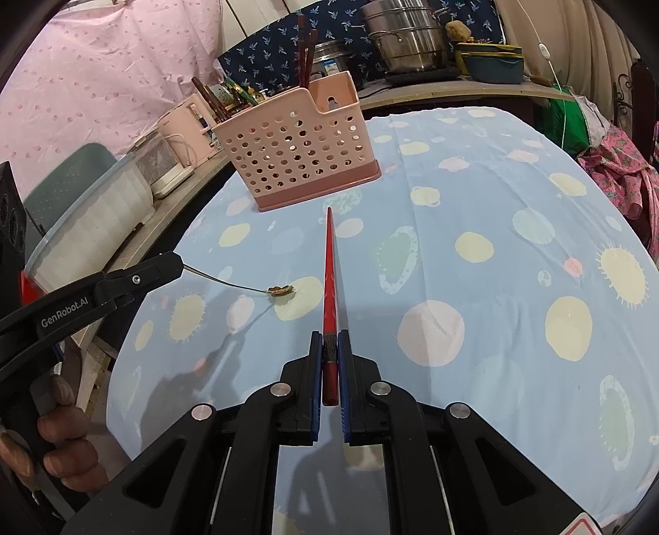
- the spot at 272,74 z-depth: 1.025 meters.
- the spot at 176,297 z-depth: 0.294 meters.
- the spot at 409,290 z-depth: 0.187 meters.
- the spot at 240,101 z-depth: 1.002 meters.
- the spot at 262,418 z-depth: 0.062 meters.
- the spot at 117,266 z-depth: 0.395 meters.
